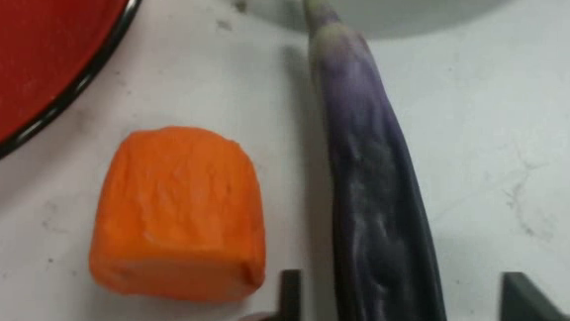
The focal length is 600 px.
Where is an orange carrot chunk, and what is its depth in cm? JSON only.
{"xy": [176, 215], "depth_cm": 19.1}
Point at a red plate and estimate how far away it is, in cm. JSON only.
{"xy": [44, 40], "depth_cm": 26.2}
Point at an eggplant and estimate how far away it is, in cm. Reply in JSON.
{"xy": [372, 190], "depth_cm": 21.1}
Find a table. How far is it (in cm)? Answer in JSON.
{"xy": [539, 119], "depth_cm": 24.8}
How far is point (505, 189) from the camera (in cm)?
24.0
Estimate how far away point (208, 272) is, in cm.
19.7
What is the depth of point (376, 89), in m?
0.227
